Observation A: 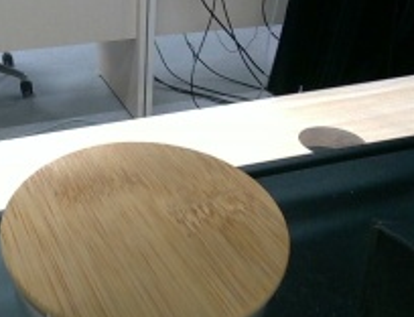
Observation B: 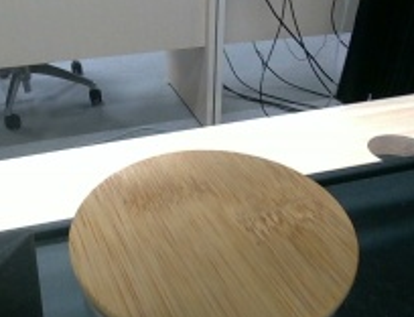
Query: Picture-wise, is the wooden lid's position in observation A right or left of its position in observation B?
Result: left
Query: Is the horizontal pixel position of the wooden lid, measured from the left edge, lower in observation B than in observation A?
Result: no
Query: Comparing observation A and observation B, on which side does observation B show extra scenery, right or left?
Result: left
